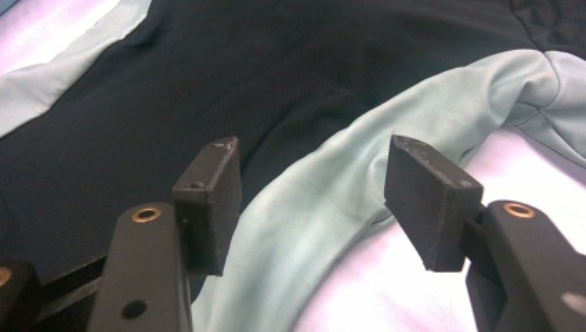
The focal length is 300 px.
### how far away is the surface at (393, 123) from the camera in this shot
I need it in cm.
Approximately 15.0 cm

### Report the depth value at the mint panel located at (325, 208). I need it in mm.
Approximately 146 mm

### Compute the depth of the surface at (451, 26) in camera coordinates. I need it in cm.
Approximately 15.8 cm

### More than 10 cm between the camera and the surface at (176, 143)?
Yes

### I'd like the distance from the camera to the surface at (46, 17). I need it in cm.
Approximately 31.4 cm

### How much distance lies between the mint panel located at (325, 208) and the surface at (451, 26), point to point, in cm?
Approximately 11.7 cm

